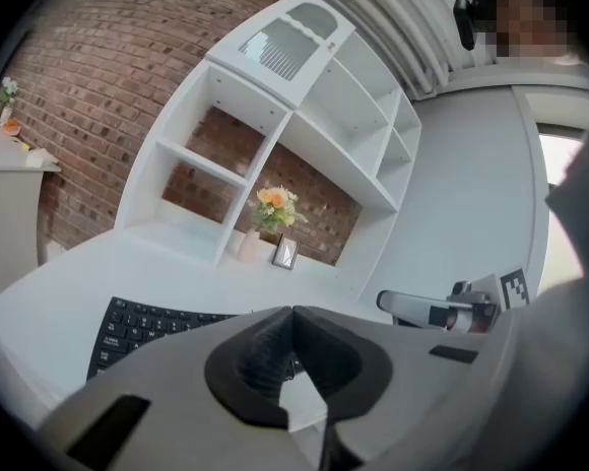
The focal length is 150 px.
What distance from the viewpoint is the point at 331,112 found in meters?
0.64

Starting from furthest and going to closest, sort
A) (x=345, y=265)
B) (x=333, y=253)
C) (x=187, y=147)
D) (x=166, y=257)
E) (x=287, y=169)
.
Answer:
(x=333, y=253) > (x=345, y=265) > (x=287, y=169) > (x=187, y=147) > (x=166, y=257)

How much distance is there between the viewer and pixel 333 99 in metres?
0.55

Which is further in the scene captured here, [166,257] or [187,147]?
[187,147]

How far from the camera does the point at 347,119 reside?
638 mm

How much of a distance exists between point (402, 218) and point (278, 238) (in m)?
0.88

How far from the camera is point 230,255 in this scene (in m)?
0.54

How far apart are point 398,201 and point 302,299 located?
2.233 feet

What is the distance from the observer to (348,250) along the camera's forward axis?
35.20 inches

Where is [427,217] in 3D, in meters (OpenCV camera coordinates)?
(0.868, -0.108, 0.823)

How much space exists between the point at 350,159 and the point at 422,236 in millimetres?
753

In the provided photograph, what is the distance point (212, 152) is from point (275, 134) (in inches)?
13.78

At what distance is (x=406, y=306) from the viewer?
0.423ft

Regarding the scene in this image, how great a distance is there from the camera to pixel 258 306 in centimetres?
34.9

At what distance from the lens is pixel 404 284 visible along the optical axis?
82.1 cm

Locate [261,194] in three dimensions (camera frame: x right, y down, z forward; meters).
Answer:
(-0.093, -0.116, 0.416)

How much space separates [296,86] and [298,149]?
0.27 metres

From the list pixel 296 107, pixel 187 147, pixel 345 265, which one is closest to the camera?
pixel 296 107

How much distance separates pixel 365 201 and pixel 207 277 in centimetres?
82.1

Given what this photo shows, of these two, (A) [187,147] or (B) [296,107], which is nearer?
(B) [296,107]

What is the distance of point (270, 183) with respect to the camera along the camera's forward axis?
69.5 cm

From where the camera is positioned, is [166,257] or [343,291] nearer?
[166,257]

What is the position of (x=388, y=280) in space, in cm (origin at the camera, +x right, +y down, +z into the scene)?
(62.2, 30.4, 91.4)
